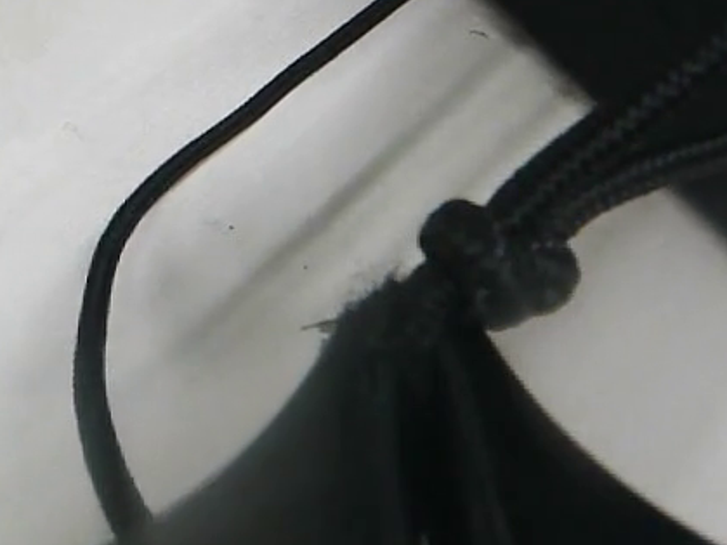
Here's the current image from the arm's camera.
### In three-dimensional space, how far apart are pixel (448, 311) and pixel (705, 511)? I need it in cm. A rough figure will do. Format: JSON
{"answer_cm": 25}

### Am I right that pixel (569, 393) is closer to the camera than pixel (448, 311), or not? Format: JSON
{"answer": false}

### Pixel (705, 511) — depth? I need it in cm. A rough figure will do. Format: JSON
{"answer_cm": 32}

### Please tell me the depth of pixel (259, 131) as seen from the camera. I need it in cm. A rough figure will do. Format: JSON
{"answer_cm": 28}

### Please tell me the depth of pixel (186, 28) as seen from the camera. I need it in cm. A rough figure will do. Format: JSON
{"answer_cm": 28}

### How distant is pixel (259, 131) from pixel (295, 380)? I need it in cm. A rough figure will do. Format: JSON
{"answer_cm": 8}

### How much distance lies between pixel (198, 365) and pixel (569, 393), point to point? I need it in cm. A rough figure will do. Format: JSON
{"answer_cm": 13}

